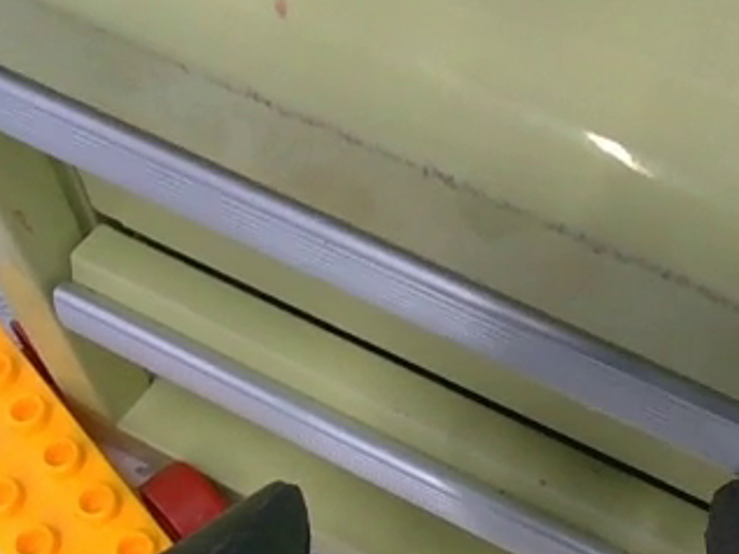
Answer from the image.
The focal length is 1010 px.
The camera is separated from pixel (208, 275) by 0.208 m.
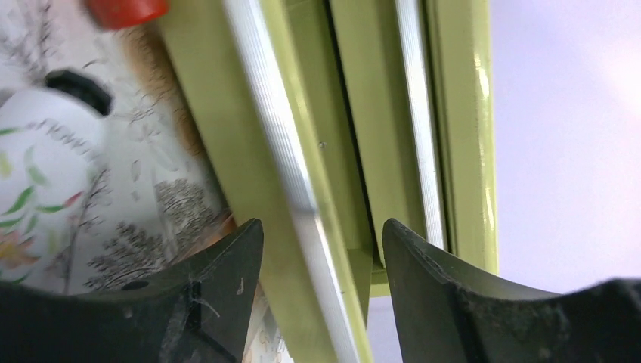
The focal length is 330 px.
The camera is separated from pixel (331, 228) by 0.166 m.
